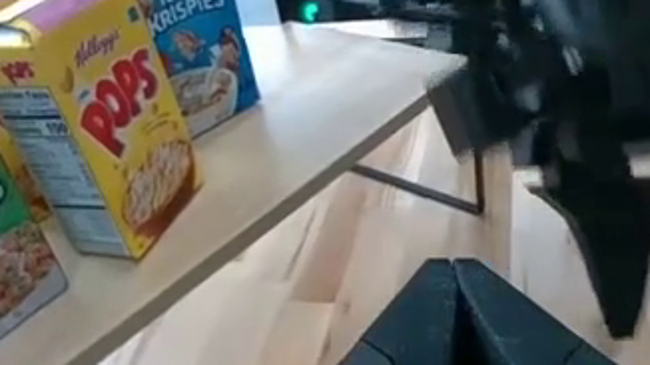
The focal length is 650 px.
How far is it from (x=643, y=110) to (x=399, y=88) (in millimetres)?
247

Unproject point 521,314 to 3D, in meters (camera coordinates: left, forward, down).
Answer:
(-0.026, 0.081, 0.017)

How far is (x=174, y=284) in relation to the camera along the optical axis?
327 mm

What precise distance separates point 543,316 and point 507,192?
50.9 cm

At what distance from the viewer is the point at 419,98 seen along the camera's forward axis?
1.423 feet

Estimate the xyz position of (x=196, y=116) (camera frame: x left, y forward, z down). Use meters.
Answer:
(0.083, 0.439, -0.043)

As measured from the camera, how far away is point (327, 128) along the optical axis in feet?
1.390

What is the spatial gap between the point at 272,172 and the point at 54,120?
0.425 feet

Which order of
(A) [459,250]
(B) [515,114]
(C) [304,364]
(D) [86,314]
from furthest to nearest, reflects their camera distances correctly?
(A) [459,250], (C) [304,364], (D) [86,314], (B) [515,114]

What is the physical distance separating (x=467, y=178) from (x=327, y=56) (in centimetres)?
18.3

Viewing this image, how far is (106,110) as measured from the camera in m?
0.318

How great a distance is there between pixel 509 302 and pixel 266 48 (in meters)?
0.491

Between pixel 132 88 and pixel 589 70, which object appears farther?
pixel 132 88

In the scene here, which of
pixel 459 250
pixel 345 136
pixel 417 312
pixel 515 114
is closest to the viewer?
pixel 417 312

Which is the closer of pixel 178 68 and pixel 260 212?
pixel 260 212

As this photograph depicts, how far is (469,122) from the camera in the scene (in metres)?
0.215

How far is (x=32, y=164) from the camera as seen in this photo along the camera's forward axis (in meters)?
0.322

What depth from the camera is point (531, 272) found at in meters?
0.487

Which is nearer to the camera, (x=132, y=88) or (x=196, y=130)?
(x=132, y=88)

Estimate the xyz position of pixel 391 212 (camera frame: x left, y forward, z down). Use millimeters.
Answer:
(-62, 582, 27)

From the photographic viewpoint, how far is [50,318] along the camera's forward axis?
322 millimetres

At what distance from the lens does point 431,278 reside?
0.096 metres

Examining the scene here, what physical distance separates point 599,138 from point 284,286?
343 millimetres
